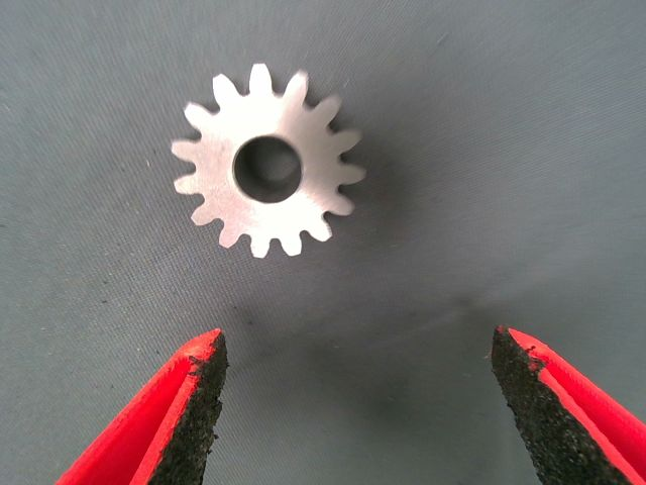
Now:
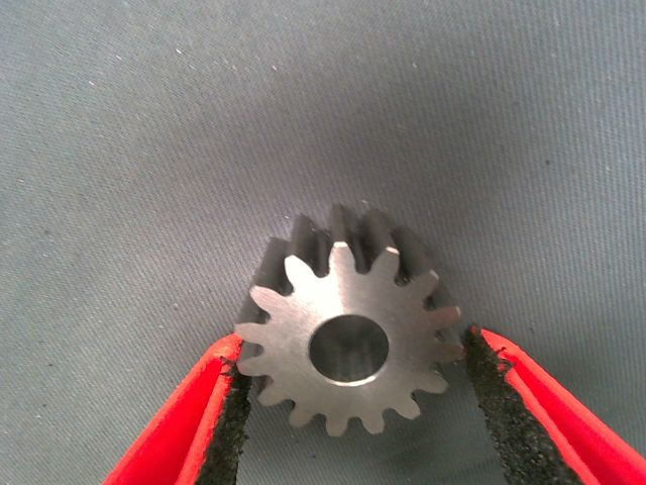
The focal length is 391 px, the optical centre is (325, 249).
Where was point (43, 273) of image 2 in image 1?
out of view
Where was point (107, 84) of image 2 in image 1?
out of view
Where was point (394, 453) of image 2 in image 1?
[325, 316]
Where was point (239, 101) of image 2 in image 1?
out of view
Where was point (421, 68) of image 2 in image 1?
out of view
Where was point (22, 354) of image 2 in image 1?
out of view
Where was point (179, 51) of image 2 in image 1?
out of view
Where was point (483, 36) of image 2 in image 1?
out of view
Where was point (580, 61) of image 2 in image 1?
out of view
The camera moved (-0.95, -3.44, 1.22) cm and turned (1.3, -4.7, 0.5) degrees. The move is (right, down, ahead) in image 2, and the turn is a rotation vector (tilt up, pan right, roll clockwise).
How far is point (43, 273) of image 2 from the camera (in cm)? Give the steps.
In image 1: out of view, so can't triangulate
Depth by eye ≈ 8.9 cm
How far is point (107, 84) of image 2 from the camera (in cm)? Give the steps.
In image 1: out of view, so can't triangulate
Depth by eye ≈ 7.5 cm
